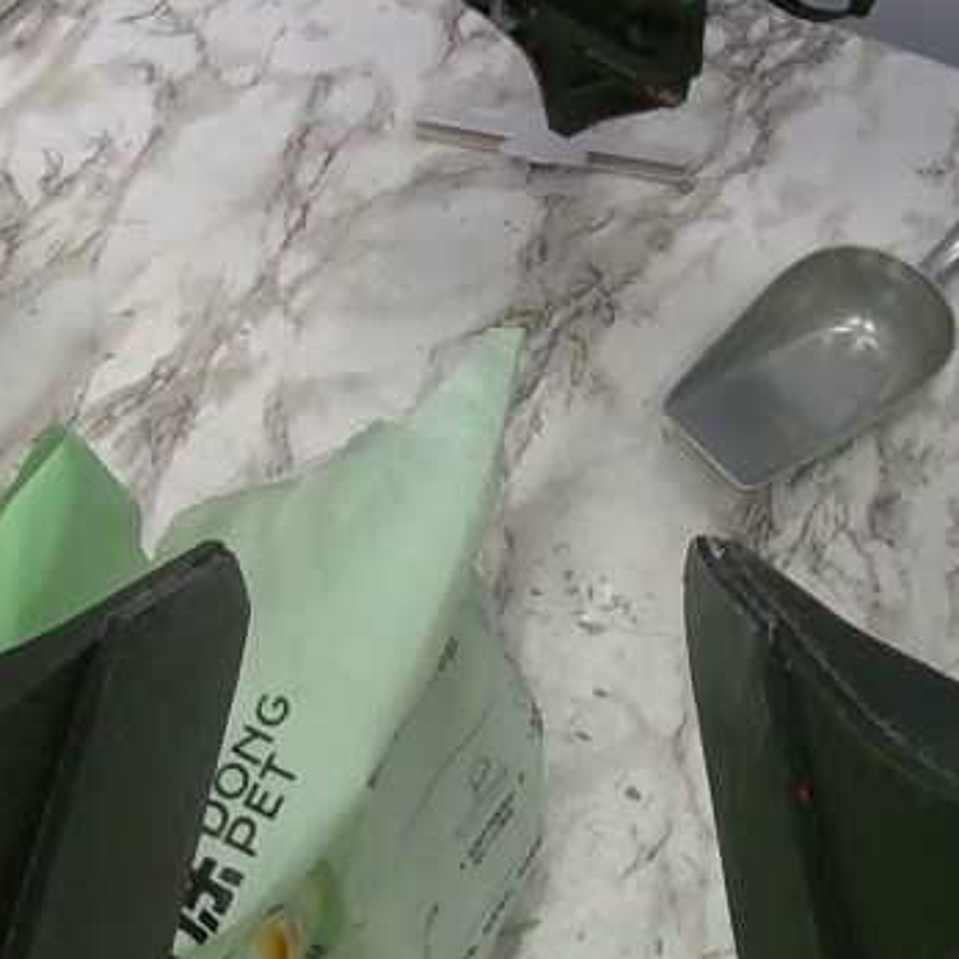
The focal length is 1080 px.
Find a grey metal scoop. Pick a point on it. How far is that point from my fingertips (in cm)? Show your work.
Where the fingertips would meet: pixel (462, 565), depth ≈ 14.9 cm
Grey metal scoop: pixel (850, 332), depth ≈ 51.5 cm
Ahead = object depth − fingertip depth = 51.5 − 14.9 = 36.6 cm
Right of the fingertips ≈ 16.7 cm
Down from the fingertips ≈ -6.5 cm
Distance = √(ahead² + right² + down²) = √(36.6² + 16.7² + (-6.5)²) = 40.8 cm
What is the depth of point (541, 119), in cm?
58.5
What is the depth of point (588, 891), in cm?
38.8
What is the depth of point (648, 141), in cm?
57.8
